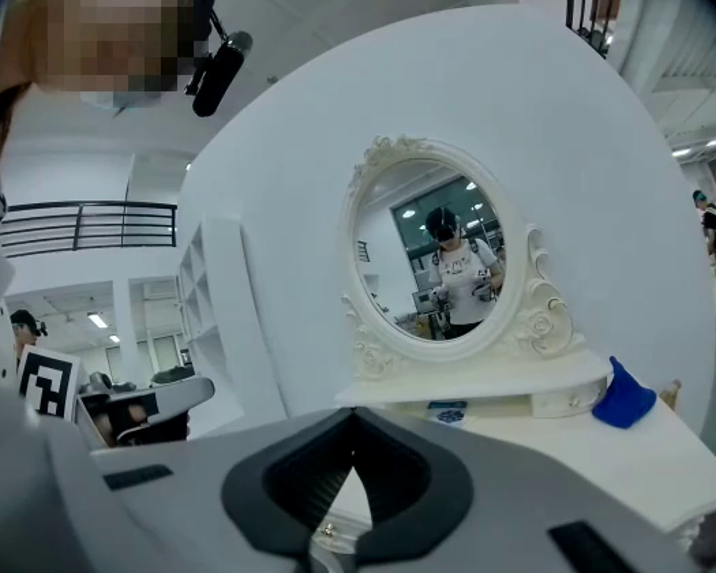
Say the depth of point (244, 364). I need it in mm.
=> 982 mm
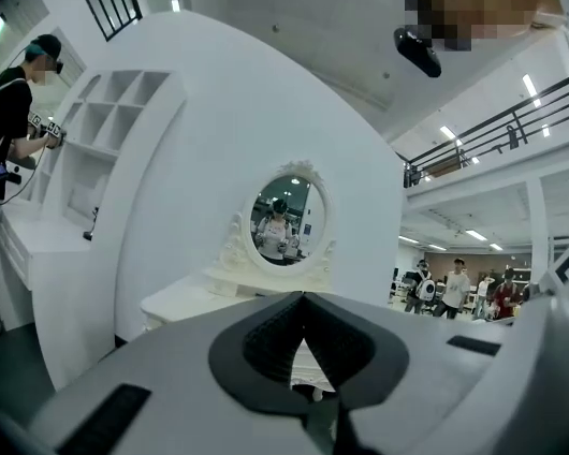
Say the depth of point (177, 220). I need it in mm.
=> 897 mm
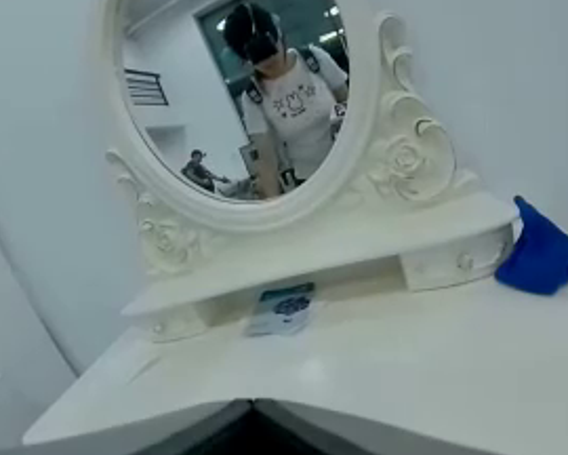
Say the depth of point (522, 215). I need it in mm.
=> 405 mm
